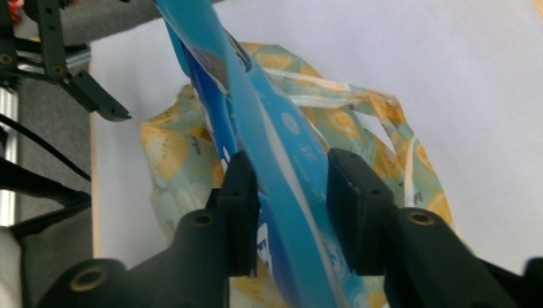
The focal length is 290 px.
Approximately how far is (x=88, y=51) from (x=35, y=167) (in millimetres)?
522

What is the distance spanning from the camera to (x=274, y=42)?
0.341m

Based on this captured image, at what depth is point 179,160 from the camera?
193mm

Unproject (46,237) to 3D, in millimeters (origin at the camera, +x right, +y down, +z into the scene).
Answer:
(-349, 129, 444)

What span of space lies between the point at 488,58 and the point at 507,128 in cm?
7.6

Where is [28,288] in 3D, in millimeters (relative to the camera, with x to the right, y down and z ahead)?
(-330, 183, 389)

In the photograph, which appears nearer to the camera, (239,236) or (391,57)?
(239,236)

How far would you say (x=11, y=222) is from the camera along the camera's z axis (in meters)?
1.063

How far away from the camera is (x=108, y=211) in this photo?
31.6 centimetres

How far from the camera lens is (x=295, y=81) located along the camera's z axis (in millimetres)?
221

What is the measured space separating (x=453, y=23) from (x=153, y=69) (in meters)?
0.344

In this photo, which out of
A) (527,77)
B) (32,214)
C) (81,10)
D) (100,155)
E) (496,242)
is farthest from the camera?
(81,10)

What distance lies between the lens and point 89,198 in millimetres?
585

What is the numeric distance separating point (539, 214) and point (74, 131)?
137.0cm

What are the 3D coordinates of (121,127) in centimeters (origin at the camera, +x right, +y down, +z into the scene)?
(-17.8, -3.2, 34.2)

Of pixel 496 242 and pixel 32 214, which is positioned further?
pixel 32 214

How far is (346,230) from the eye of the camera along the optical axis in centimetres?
8.3

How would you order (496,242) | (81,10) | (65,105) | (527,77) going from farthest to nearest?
(81,10) > (65,105) > (527,77) > (496,242)

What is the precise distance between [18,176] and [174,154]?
1.333ft

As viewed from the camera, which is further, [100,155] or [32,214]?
[32,214]

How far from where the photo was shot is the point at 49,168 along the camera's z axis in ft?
3.705

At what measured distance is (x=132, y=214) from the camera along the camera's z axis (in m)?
0.310

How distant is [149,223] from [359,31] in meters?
0.311
